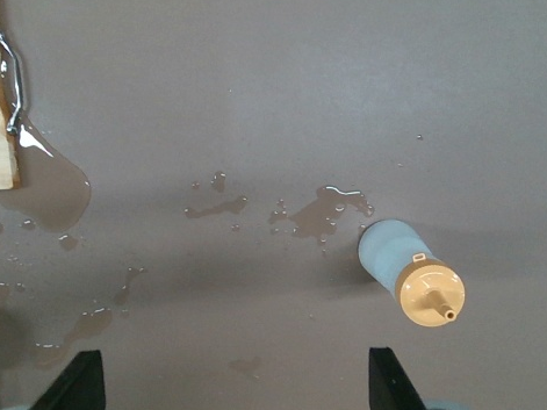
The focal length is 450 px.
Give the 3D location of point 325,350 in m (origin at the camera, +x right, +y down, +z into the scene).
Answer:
(0.063, 0.175, 0.549)

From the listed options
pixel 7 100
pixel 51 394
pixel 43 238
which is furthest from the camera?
pixel 43 238

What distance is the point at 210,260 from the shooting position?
535mm

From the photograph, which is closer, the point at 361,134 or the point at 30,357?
the point at 361,134

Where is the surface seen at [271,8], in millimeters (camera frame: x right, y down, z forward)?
(-3, -218, 491)

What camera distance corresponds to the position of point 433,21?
490mm

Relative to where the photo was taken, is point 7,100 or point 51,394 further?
point 7,100

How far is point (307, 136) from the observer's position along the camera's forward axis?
0.51 metres

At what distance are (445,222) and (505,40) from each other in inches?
8.38

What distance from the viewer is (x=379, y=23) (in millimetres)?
491

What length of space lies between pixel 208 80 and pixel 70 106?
0.538 ft

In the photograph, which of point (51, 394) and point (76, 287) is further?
point (76, 287)

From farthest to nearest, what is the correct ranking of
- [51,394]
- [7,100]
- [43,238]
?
[43,238], [7,100], [51,394]

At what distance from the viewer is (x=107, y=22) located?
1.632 feet

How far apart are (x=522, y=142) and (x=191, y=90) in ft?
1.25

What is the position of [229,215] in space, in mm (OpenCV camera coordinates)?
(-52, 12, 526)

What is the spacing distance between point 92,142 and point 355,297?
0.36m

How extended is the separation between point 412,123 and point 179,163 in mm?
270

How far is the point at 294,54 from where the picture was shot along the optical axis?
498 millimetres

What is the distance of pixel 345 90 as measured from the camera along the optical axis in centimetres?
50.3

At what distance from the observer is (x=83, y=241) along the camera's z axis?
0.54m

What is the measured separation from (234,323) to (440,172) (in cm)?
30.1

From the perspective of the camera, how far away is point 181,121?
1.679ft
